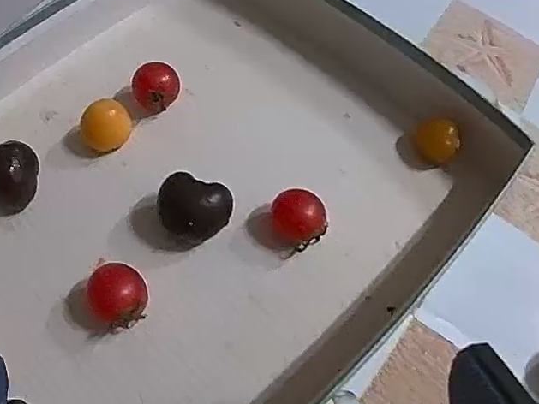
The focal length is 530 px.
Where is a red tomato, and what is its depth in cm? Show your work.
Location: (298, 213)
Edge pixels: (283, 192), (315, 241)
Size in the image = √((315 − 283)² + (241 − 192)²) = 59 px
Actual size ≈ 2.2 cm
Distance from the camera = focal length × actual size ÷ size in the image = 530 × 2.2 ÷ 59 = 19.8 cm
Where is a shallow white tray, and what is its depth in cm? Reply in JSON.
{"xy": [298, 89], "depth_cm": 24.5}
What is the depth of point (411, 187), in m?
0.217
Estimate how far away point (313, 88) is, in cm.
24.4
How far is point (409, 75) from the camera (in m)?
0.219
